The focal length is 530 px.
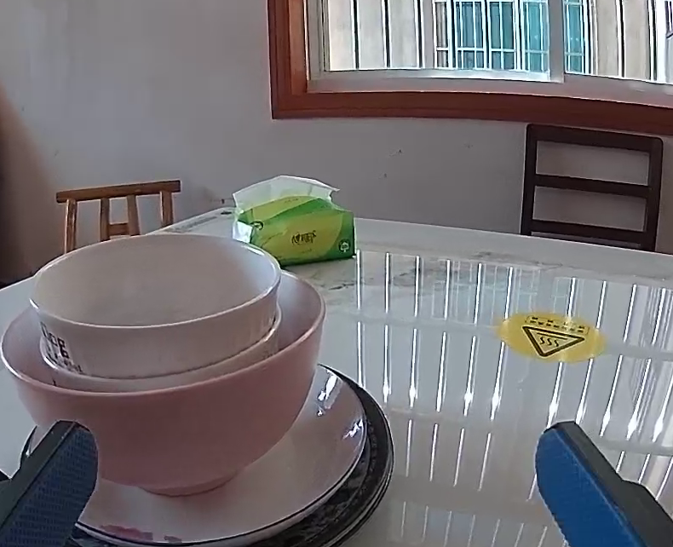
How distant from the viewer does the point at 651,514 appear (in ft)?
0.24

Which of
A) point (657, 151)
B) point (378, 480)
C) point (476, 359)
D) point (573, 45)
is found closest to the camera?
point (378, 480)

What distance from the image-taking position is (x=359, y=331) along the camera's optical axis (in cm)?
44.9

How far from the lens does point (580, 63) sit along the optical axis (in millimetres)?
1258

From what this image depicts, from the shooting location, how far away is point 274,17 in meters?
1.34

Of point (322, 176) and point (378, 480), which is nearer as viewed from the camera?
point (378, 480)

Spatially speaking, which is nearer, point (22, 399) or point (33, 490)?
point (33, 490)

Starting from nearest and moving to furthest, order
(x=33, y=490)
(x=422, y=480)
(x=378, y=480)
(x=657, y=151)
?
(x=33, y=490) → (x=378, y=480) → (x=422, y=480) → (x=657, y=151)

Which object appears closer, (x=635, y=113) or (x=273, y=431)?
(x=273, y=431)

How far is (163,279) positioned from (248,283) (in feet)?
0.15

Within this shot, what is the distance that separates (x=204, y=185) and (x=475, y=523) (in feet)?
4.96

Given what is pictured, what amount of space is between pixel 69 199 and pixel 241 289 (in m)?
1.50

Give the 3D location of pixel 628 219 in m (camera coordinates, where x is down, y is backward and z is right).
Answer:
(-0.131, -1.134, 0.712)

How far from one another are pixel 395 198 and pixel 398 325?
952 millimetres

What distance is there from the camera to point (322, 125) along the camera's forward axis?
54.89 inches

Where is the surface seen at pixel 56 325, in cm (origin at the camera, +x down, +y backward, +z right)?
(2.0, -18.1, -10.7)

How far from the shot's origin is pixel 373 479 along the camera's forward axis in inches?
8.91

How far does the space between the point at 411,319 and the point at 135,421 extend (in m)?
0.33

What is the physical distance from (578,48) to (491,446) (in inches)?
52.40

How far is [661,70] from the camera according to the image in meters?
1.17

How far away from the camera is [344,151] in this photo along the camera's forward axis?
1390 millimetres

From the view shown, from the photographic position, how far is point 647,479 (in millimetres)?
244

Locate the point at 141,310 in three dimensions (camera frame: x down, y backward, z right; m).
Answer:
(0.018, -0.241, -0.094)
